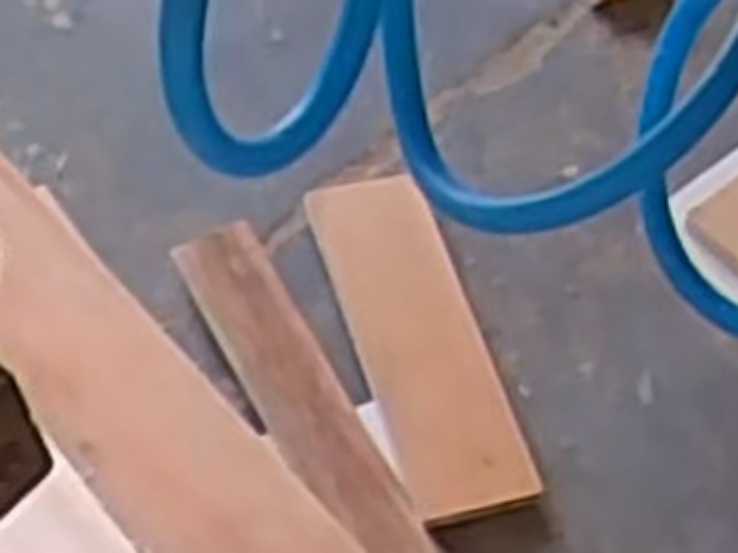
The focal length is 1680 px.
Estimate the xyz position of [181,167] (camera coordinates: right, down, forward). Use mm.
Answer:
(-194, -113, 1752)

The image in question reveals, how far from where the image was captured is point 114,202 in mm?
1710

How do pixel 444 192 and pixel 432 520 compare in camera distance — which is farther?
pixel 432 520

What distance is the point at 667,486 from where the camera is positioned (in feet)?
5.108

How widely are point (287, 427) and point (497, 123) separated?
408 mm

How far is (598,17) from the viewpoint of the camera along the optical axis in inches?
69.29

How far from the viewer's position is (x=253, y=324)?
1.611 metres

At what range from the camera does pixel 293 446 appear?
153.9 centimetres

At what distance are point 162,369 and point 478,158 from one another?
1.318 feet

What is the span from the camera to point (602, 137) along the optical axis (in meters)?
1.746

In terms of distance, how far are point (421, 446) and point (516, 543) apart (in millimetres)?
125

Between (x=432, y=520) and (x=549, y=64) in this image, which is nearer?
(x=432, y=520)

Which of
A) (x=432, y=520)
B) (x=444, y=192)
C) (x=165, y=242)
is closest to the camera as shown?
(x=444, y=192)

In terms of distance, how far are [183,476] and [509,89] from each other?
21.08 inches

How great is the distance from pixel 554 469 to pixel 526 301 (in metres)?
0.172

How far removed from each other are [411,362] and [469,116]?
0.944ft

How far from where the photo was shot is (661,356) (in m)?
1.598

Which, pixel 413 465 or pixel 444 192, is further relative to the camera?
pixel 413 465

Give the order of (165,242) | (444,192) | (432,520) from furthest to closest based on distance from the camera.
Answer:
(165,242) → (432,520) → (444,192)

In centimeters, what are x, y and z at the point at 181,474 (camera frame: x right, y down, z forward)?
(-17.0, 18.0, 152.6)

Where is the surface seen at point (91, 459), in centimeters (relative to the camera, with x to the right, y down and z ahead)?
(-25.1, 16.6, 152.2)

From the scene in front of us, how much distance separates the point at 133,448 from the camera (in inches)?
60.46

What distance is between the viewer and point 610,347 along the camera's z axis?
1.598 m
